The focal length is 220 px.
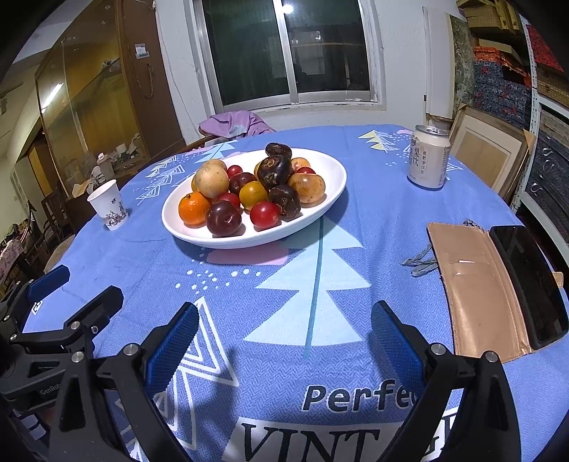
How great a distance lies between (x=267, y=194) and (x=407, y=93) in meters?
1.393

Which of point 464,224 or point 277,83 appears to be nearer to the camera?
point 464,224

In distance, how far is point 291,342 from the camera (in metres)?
0.154

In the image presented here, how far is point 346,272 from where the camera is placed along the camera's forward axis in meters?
0.195

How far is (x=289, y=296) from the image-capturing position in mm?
186

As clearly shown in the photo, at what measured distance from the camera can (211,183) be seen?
0.808ft

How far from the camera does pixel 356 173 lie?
337mm

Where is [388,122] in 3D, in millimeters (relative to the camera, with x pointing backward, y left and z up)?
(-1158, -663, 778)

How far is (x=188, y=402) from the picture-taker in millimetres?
120

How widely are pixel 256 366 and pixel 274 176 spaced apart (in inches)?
7.70

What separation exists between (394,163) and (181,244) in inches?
15.08

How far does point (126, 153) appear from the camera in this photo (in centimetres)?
123.8

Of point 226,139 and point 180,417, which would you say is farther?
point 226,139

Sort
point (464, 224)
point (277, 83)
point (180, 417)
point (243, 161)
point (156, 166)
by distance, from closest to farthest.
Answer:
1. point (180, 417)
2. point (464, 224)
3. point (243, 161)
4. point (156, 166)
5. point (277, 83)

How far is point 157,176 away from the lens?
507mm

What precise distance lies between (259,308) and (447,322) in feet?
0.529

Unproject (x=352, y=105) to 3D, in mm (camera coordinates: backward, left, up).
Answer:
(-1145, -424, 869)
